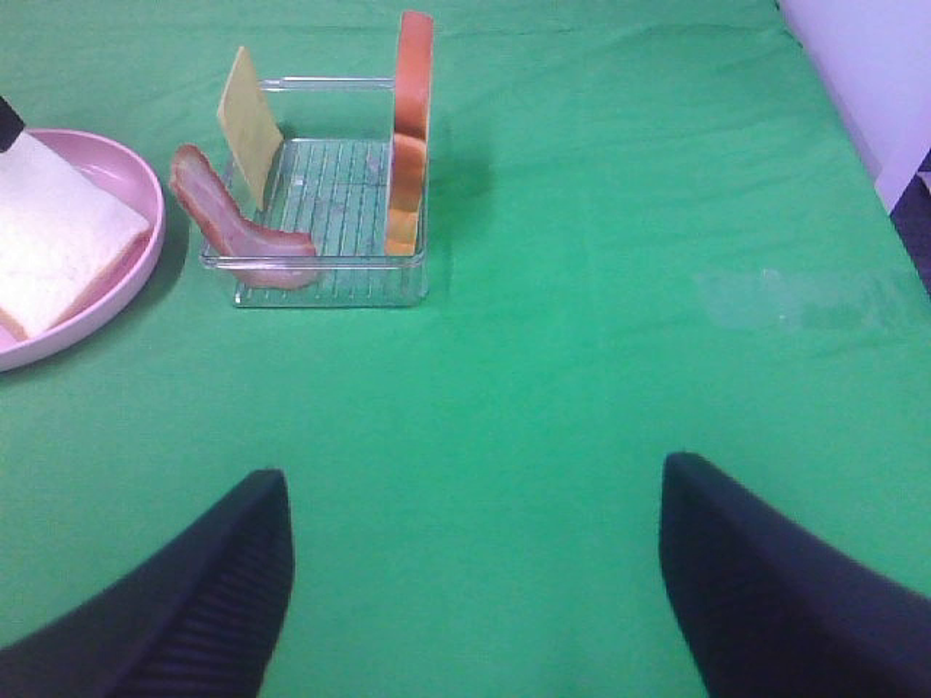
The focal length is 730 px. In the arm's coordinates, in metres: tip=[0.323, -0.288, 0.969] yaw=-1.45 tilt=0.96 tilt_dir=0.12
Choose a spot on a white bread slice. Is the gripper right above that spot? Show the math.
White bread slice: pixel (69, 231)
Spot straight below the gripper: below the picture
Offset right in the picture ≈ -0.242 m
Offset up in the picture ≈ 0.270 m
Picture right, in the arm's axes = (cos(yaw), sin(yaw)) = (cos(-1.45), sin(-1.45)) = (0.121, -0.993)
Picture up, in the arm's axes = (-sin(yaw), cos(yaw)) = (0.993, 0.121)
Move = offset right × picture right + offset up × picture up = -0.242 × (0.121, -0.993) + 0.270 × (0.993, 0.121) = (0.239, 0.273) m
New position = tip + move = (0.323, -0.288) + (0.239, 0.273) = (0.562, -0.015) m
Length of the move = √(0.239² + 0.273²) = 0.363 m
Lined up (within 0.02 m)? 0.363 ≥ 0.02, so no
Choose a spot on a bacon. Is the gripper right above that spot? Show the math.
Bacon: pixel (234, 236)
Spot straight below the gripper: below the picture
Offset right in the picture ≈ -0.131 m
Offset up in the picture ≈ 0.255 m
Picture right, in the arm's axes = (cos(yaw), sin(yaw)) = (cos(-1.45), sin(-1.45)) = (0.121, -0.993)
Picture up, in the arm's axes = (-sin(yaw), cos(yaw)) = (0.993, 0.121)
Move = offset right × picture right + offset up × picture up = -0.131 × (0.121, -0.993) + 0.255 × (0.993, 0.121) = (0.237, 0.161) m
New position = tip + move = (0.323, -0.288) + (0.237, 0.161) = (0.560, -0.127) m
Length of the move = √(0.237² + 0.161²) = 0.287 m
Lined up (within 0.02 m)? 0.287 ≥ 0.02, so no
